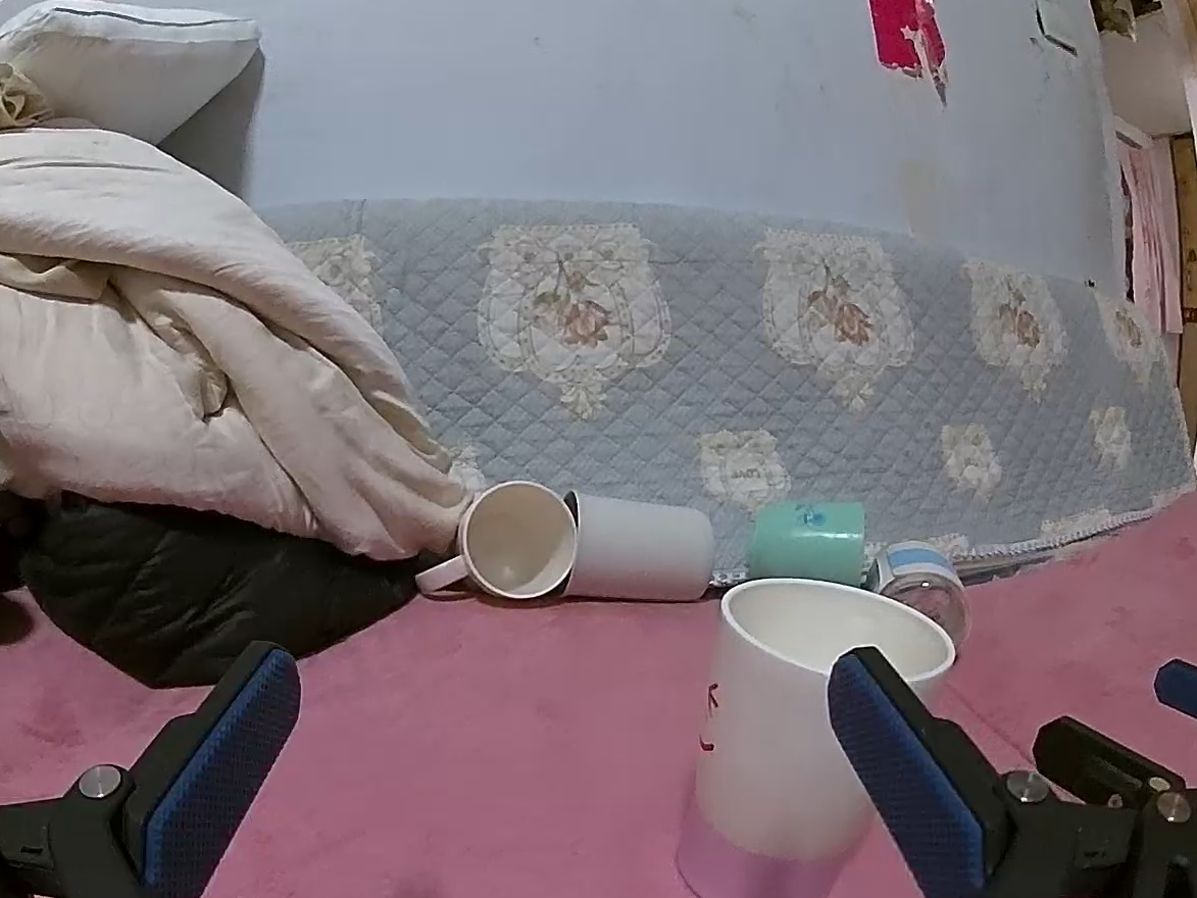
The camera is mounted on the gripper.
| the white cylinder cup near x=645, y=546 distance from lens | 45.1 cm |
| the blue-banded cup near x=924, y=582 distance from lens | 38.3 cm |
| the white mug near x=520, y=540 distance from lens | 44.7 cm |
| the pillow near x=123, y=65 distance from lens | 39.9 cm |
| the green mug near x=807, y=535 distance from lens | 45.3 cm |
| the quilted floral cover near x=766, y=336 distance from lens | 61.9 cm |
